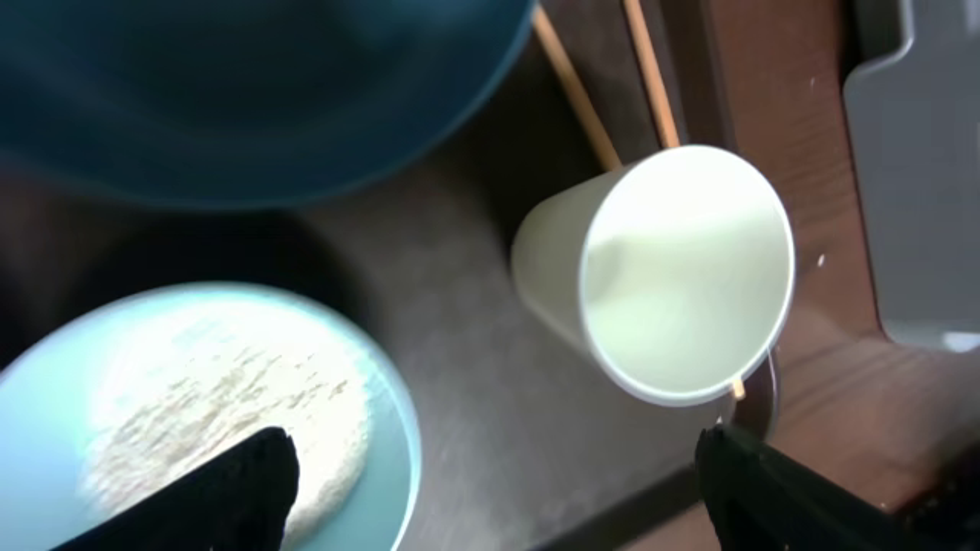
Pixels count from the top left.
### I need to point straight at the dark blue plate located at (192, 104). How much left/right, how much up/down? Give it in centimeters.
left: 10.4 cm, up: 5.0 cm

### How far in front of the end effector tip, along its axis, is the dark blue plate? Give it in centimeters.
10.9 cm

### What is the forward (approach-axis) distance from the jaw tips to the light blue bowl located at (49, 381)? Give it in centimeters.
4.2 cm

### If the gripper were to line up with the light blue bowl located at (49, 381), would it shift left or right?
left

